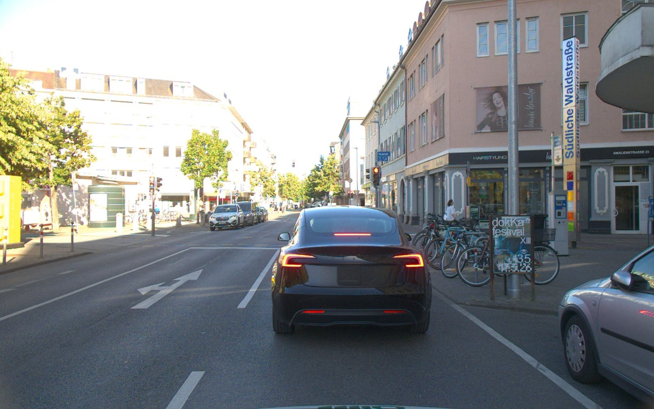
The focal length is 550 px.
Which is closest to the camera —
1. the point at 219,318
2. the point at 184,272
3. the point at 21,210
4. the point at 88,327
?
the point at 88,327

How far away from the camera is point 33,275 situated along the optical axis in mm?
13199

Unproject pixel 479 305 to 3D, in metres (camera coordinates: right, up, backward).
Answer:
(2.23, -1.50, -8.32)

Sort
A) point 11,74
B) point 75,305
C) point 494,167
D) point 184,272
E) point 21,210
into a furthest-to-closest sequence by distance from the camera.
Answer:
point 494,167, point 11,74, point 21,210, point 184,272, point 75,305

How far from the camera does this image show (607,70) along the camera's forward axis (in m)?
10.1

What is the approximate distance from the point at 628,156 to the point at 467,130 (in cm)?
726

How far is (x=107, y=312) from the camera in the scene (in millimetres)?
7852

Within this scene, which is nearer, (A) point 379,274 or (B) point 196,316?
(A) point 379,274

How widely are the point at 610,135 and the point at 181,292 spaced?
73.4 feet

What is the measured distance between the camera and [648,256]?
4.08 meters

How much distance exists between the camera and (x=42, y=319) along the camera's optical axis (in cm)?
742

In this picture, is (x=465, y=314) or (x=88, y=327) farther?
(x=465, y=314)

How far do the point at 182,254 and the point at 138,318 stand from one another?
9.80 m

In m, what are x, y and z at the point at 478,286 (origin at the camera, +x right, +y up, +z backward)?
(2.64, -1.46, -9.91)

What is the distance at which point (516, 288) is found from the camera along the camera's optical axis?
27.9ft

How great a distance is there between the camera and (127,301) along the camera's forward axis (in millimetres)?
8698

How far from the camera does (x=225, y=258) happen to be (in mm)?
15300

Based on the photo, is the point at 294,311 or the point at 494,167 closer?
the point at 294,311

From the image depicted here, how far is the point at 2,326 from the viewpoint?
279 inches

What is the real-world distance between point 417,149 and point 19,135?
75.0 ft

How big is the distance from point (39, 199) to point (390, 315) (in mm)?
38516

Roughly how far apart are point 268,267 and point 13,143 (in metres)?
12.8

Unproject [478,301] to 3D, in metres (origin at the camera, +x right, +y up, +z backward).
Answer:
(2.25, -1.47, -8.47)
